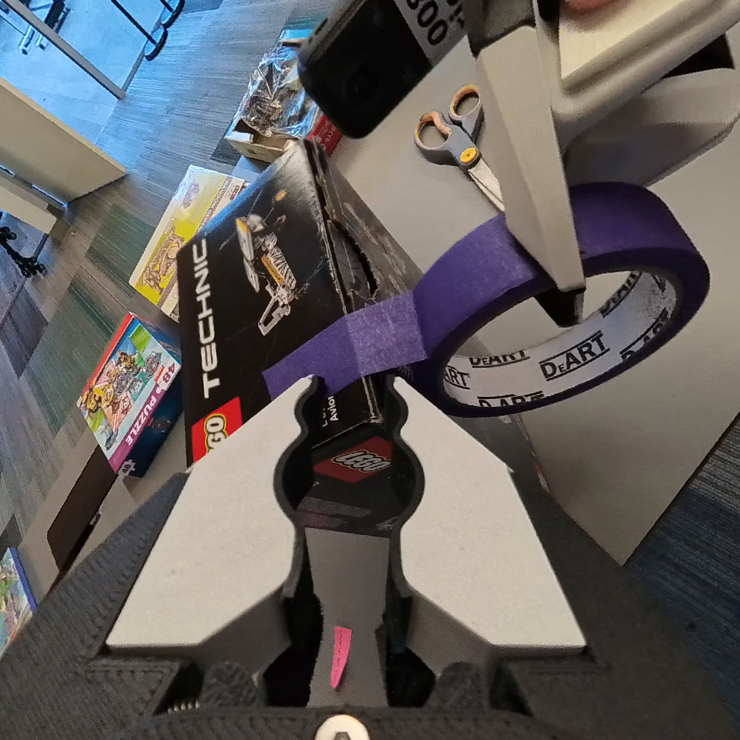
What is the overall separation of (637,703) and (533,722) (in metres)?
0.016

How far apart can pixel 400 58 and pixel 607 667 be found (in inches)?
9.40

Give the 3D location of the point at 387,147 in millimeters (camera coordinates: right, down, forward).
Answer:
(20, -263, 598)

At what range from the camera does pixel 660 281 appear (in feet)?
0.541

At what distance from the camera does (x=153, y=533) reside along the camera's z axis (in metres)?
0.077

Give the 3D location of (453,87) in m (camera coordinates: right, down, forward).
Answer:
(0.093, -0.313, 0.569)

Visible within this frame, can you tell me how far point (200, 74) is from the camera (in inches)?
117.76

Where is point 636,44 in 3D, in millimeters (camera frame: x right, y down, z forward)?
(61, -73, 118)

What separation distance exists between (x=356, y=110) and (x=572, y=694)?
9.48 inches

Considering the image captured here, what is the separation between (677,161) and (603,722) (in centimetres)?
14.6

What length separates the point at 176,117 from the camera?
300.2 cm

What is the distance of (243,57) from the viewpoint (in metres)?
2.731

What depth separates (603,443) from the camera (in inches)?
13.55

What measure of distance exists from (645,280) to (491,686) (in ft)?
0.528

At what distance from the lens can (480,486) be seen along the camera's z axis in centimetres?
8.9

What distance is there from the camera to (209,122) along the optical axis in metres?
2.718

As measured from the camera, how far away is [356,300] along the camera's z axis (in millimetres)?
168
